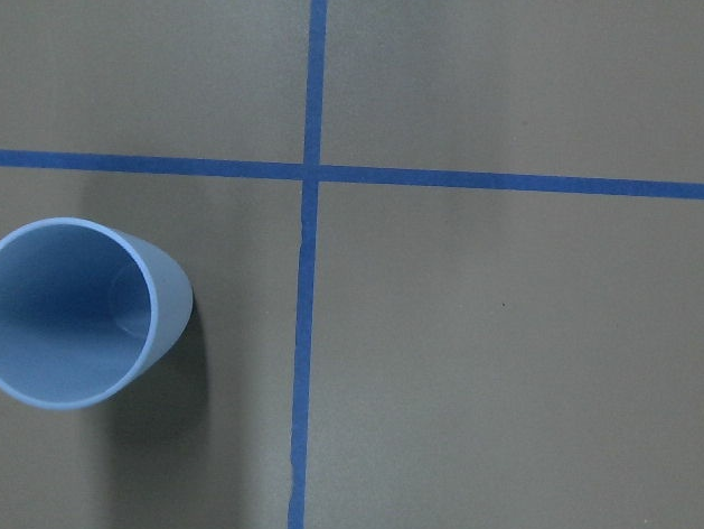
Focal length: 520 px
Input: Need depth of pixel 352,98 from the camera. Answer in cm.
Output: Roughly 32.3 cm.
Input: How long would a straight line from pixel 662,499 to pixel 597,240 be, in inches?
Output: The distance is about 6.9 in.
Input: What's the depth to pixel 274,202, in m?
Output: I'd estimate 0.322 m.
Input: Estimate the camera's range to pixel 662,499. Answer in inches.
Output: Estimated at 13.3 in.
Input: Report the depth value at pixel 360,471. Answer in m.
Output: I'd say 0.327 m.
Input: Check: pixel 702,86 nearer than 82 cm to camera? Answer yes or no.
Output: Yes
